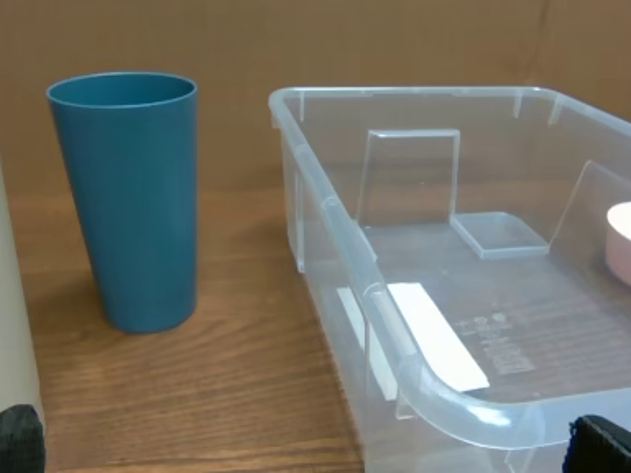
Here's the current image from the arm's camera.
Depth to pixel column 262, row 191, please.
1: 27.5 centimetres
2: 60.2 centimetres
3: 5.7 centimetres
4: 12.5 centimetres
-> 2
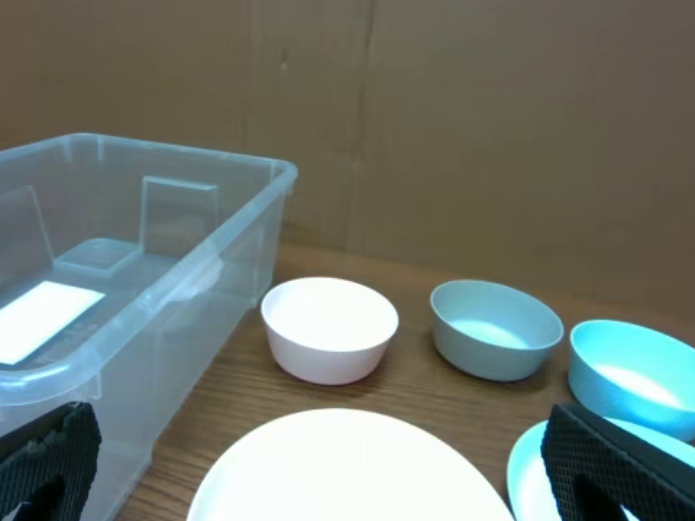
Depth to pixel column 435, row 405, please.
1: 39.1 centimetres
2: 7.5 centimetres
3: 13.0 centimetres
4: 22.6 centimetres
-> 1
